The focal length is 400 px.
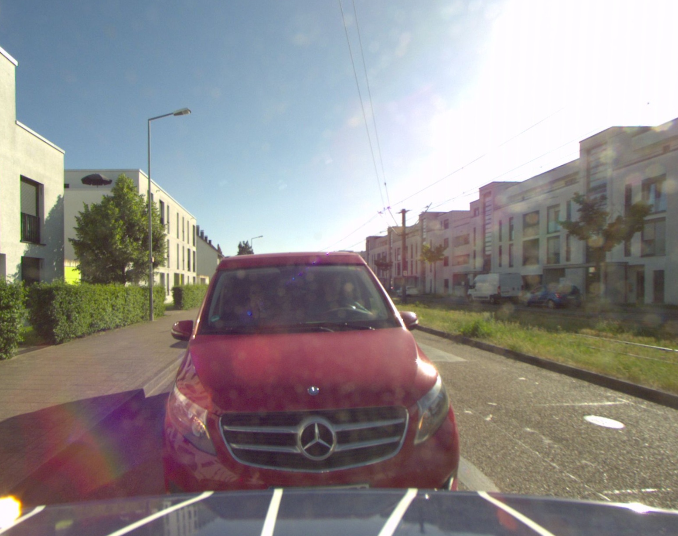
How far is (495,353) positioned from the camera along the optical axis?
29.0 ft

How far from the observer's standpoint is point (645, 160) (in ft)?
102

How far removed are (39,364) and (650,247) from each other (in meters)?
36.3

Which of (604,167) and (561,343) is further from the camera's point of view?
(604,167)

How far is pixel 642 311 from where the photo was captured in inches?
964

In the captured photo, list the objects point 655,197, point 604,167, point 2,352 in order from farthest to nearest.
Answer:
point 604,167 > point 655,197 > point 2,352

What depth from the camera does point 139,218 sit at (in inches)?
625

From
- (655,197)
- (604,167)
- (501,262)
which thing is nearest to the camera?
(655,197)

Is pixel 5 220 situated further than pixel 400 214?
No

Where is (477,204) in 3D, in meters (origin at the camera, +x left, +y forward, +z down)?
(-17.18, 55.71, -8.06)

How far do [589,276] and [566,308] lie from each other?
953 cm

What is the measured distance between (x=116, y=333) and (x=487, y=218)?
155 ft

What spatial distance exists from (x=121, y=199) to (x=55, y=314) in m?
9.29

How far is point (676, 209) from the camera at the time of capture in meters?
28.9

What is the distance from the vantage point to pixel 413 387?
2480mm

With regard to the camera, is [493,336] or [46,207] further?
[46,207]

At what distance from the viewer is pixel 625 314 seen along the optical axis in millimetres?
23576

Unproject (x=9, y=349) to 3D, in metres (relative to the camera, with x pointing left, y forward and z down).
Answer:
(6.32, 6.62, 1.54)

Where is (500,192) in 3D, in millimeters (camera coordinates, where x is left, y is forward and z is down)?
(-17501, 48932, -8381)

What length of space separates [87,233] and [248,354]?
56.2 ft

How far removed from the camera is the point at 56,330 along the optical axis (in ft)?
27.6

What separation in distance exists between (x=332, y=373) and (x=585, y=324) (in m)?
16.9

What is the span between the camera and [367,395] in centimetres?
235
